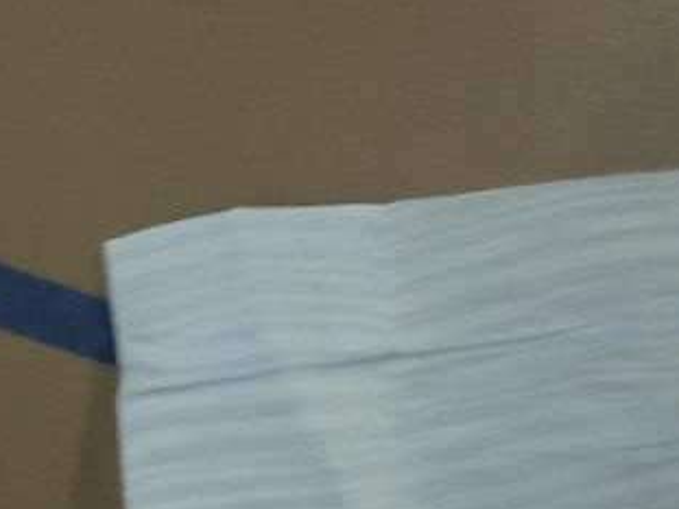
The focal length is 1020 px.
Operator: What's the depth to the surface at [483, 230], in millimetres? A rough figure will do.
Robot: 192 mm
Operator: What's the depth to the surface at [442, 254], in millimetres? A rough figure will do.
Robot: 190 mm
Operator: What's the depth to the surface at [99, 503], in millimetres? A rough figure will do.
Robot: 167 mm
Operator: What's the depth to the surface at [370, 337], in millimetres? A rough figure will do.
Robot: 184 mm
Operator: What's the depth to the surface at [193, 379], in millimetres? A rough figure will do.
Robot: 174 mm
Operator: What's the depth to the surface at [295, 507], in millimetres? A rough figure will do.
Robot: 174 mm
Operator: How far does the surface at [92, 354] lie from the point of view of this shot, in millimetres? A rough figure will do.
Robot: 170 mm
Operator: distance from the surface at [92, 354] to the surface at [193, 379], in millimetres? A rough figure will do.
Robot: 18 mm
